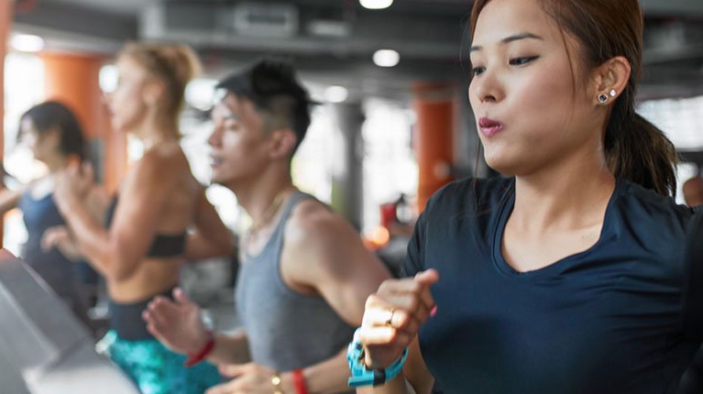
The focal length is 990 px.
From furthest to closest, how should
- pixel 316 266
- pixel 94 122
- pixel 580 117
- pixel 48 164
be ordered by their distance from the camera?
pixel 94 122 → pixel 48 164 → pixel 316 266 → pixel 580 117

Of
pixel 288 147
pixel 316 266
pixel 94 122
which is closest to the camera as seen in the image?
pixel 316 266

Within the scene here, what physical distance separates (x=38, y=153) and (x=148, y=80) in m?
0.98

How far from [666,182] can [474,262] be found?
30 centimetres

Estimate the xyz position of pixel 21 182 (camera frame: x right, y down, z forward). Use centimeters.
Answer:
(-123, -5, 369)

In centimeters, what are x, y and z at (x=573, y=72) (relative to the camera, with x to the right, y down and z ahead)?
(24, -14, 107)

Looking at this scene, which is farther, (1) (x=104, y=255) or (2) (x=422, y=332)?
(1) (x=104, y=255)

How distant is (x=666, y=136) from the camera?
1.24 meters

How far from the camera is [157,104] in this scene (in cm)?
303

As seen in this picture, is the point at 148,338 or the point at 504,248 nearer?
the point at 504,248

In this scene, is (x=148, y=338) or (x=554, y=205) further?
(x=148, y=338)

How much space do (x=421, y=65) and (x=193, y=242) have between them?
1054cm

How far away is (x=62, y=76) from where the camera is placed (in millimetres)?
11338

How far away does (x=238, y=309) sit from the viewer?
197cm

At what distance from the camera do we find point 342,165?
16.1m

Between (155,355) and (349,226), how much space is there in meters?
0.97

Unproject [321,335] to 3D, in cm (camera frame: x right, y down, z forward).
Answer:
(-6, 26, 182)

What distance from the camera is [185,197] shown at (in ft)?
9.60

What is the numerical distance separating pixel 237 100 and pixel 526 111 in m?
1.17

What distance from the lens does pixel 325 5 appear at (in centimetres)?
926

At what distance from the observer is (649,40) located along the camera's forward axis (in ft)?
32.9

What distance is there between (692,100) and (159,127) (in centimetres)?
1111

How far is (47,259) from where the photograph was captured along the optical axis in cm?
371
